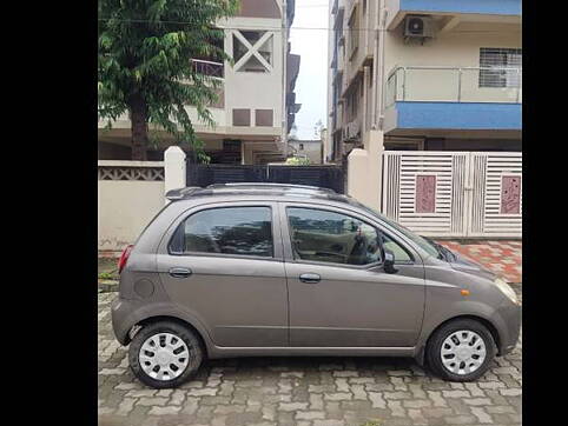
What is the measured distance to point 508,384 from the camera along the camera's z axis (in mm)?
3571

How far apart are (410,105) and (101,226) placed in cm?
760

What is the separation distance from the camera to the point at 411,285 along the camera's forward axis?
3460mm

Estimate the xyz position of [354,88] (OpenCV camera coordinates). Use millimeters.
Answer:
(3127, -5545, 20317)

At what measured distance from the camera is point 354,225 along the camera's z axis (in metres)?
3.67

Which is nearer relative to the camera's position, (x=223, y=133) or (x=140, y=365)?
(x=140, y=365)

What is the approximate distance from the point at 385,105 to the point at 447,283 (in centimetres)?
1028

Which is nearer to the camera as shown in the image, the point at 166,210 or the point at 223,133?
the point at 166,210

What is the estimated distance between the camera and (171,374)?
139 inches

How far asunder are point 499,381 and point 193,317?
8.07 ft

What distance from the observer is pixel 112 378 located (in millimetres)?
3786

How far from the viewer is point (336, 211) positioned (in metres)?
3.61

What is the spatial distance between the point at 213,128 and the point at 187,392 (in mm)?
9854

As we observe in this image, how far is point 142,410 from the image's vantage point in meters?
3.26

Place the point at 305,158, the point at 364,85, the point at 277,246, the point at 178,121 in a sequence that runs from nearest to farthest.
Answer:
the point at 277,246 < the point at 178,121 < the point at 364,85 < the point at 305,158

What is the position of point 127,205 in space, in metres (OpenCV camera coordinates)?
(-2.70, -0.13, 8.16)

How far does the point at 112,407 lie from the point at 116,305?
72cm

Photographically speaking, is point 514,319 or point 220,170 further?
point 220,170

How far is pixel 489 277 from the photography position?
3.63 metres

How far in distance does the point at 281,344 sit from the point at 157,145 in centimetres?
786

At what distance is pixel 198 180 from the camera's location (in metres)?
9.72

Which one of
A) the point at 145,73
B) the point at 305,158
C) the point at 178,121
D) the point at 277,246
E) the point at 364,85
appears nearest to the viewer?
the point at 277,246

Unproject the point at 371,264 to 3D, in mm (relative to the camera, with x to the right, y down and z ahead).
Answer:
(678, 395, 3525)
